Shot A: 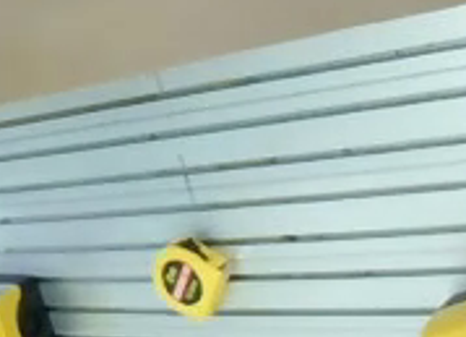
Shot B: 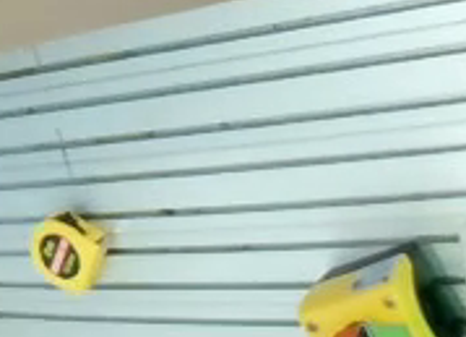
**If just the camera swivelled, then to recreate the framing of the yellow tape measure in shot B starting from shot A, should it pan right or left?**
right

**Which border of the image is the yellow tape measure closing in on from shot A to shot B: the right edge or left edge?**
left edge

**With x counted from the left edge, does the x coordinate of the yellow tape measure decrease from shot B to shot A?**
no

